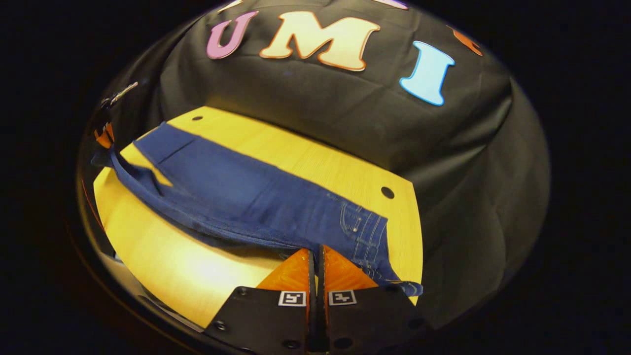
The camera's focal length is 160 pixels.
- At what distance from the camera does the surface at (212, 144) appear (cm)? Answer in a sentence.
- The surface at (212, 144) is at a depth of 39.8 cm.
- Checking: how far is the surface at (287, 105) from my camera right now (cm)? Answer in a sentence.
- Along the camera's viewing axis, the surface at (287, 105) is 48.4 cm out.
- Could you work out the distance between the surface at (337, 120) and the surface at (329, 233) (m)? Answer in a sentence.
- The real-world distance between the surface at (337, 120) and the surface at (329, 233) is approximately 0.399 m.
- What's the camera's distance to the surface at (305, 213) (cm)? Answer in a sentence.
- The surface at (305, 213) appears at a camera distance of 34.4 cm.
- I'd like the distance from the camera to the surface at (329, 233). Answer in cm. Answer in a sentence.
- The range from the camera to the surface at (329, 233) is 32.4 cm.
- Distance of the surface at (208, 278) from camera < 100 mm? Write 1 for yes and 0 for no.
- 0
